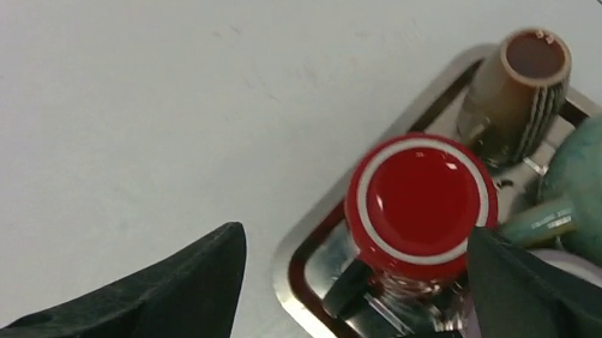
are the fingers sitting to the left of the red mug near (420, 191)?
yes

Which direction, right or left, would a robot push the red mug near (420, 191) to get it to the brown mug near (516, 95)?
right

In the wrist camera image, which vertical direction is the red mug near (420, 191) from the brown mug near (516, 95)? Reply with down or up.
down

